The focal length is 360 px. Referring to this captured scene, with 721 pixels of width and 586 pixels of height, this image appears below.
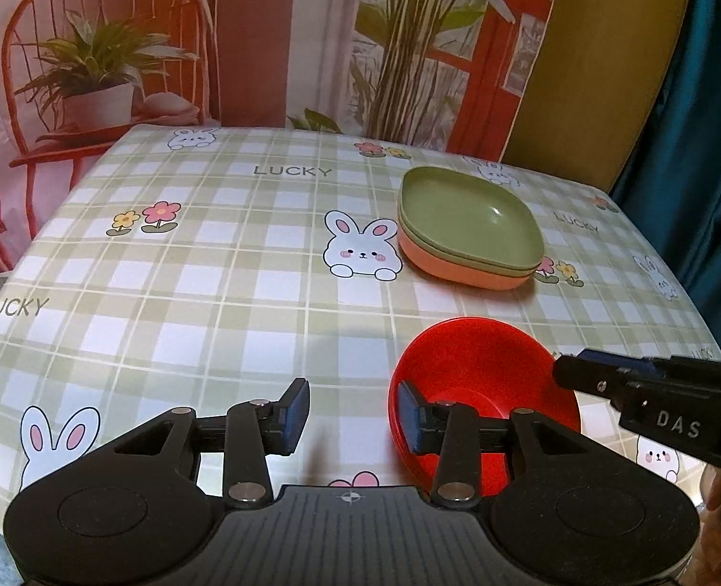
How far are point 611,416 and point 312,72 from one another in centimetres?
55.2

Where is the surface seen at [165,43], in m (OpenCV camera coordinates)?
(-0.274, -0.355, 0.349)

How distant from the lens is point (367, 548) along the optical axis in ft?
0.144

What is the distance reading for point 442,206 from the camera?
33.4 centimetres

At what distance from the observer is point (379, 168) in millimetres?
412

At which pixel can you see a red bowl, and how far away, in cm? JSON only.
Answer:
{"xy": [482, 362], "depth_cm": 20.3}

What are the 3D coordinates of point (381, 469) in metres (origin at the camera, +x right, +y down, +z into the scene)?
(0.012, 0.099, 0.181)

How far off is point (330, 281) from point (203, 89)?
1.324 ft

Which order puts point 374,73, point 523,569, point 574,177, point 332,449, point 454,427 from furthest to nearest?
point 574,177
point 374,73
point 332,449
point 454,427
point 523,569

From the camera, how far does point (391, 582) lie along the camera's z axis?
3.7cm

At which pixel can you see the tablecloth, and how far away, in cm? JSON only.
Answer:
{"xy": [216, 276], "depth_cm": 25.5}

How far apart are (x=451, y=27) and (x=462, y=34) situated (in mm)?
19

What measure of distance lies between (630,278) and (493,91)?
13.63 inches

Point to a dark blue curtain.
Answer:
(691,124)

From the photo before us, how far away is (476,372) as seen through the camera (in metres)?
0.205

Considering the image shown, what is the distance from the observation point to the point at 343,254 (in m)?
0.296

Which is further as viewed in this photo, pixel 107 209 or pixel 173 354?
pixel 107 209

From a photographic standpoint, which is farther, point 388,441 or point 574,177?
point 574,177

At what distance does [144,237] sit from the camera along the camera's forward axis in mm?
270

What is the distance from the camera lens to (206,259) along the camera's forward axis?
0.266m
